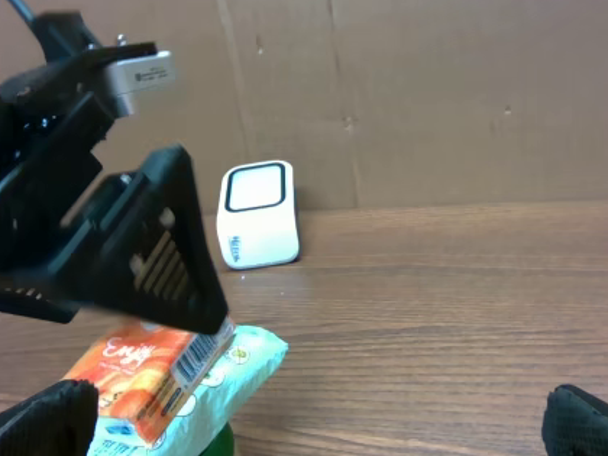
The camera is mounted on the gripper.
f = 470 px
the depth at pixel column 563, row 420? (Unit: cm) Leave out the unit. 8.5
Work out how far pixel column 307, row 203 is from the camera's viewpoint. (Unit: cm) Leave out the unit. 68.3
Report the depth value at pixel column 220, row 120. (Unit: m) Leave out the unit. 0.667
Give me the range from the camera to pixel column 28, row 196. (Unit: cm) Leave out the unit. 14.4
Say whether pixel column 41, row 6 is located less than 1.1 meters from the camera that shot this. yes
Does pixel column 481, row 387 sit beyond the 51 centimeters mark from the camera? no
